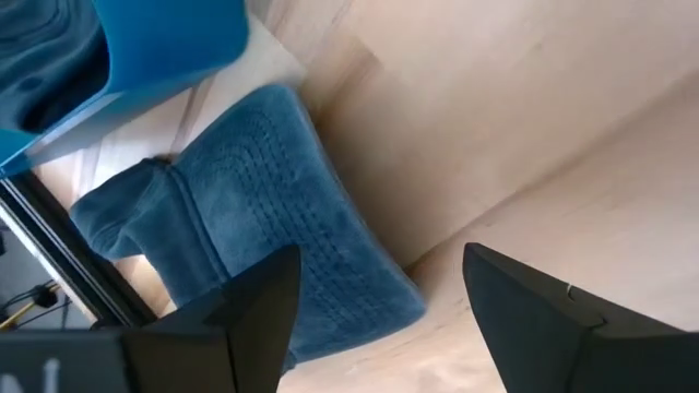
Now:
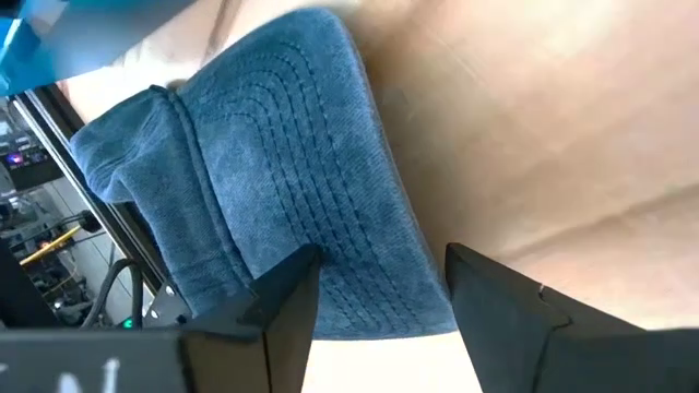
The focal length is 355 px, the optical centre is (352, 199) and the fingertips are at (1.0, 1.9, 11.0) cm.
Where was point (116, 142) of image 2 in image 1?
[117, 208]
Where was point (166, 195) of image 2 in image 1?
[170, 244]
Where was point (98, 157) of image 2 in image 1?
[101, 222]
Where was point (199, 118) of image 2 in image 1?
[192, 178]
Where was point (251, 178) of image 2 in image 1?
[237, 217]
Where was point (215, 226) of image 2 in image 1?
[212, 263]
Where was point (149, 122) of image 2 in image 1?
[148, 190]
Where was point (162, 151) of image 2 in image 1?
[163, 208]
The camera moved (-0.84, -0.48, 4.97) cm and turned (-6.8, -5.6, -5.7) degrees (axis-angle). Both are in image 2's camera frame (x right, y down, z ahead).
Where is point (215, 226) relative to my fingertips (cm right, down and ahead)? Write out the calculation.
Same point in image 1: (212, 263)
Lens distortion: small, but the point shifts too little to triangulate reliably
Estimated depth ~ 13.0 cm
Right of the camera = (x - centre x) * depth / focal length = (215 - 352) * 13.0 / 355 = -5.0 cm
Down from the camera = (y - centre y) * depth / focal length = (226 - 199) * 13.0 / 355 = 1.0 cm
Offset = (right, down, depth) - fingertips = (-5.0, 1.0, 13.0) - (1.0, 1.9, 11.0) = (-6.0, -0.9, 2.0) cm
Between the fingers? no
